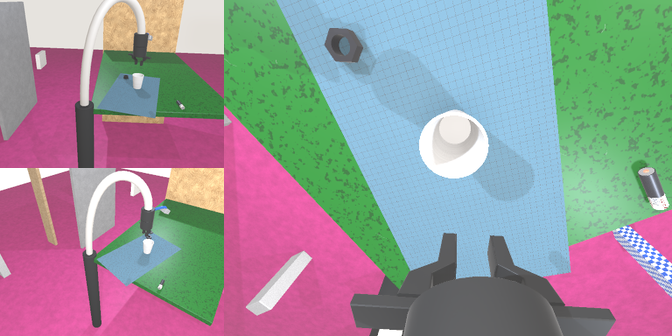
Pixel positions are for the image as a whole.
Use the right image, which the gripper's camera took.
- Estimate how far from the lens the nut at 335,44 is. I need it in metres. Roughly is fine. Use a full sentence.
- The z-distance from the camera to the nut at 335,44 is 0.24 metres.
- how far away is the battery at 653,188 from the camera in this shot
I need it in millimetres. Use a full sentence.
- In this image, the depth of the battery at 653,188 is roughly 285 millimetres.
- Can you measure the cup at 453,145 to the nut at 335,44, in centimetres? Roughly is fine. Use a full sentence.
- The cup at 453,145 and the nut at 335,44 sit about 18 centimetres from each other.
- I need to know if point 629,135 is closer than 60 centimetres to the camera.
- Yes.
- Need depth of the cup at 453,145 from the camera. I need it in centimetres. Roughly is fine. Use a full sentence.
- From where the picture was taken, the cup at 453,145 is about 28 centimetres away.
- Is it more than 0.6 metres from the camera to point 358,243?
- No.
